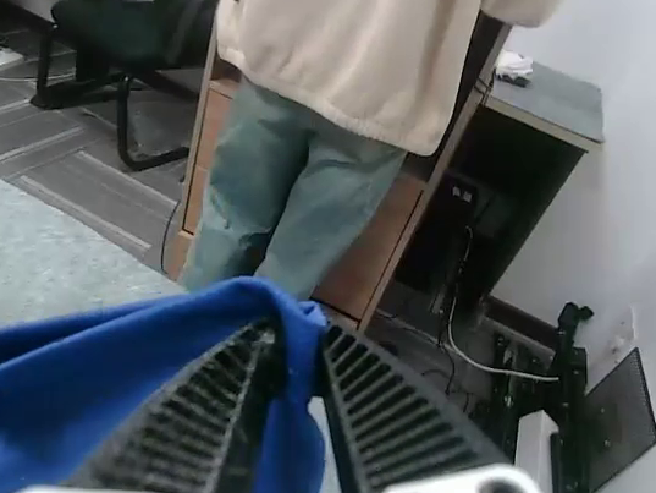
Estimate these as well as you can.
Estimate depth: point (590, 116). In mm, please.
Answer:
1347 mm
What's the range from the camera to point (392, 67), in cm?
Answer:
74.2 cm
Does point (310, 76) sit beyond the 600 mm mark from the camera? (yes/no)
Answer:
Yes
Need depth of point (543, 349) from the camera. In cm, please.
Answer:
166.3 cm
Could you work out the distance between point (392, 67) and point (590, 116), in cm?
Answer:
82.1 cm
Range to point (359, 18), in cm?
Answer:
72.0 cm
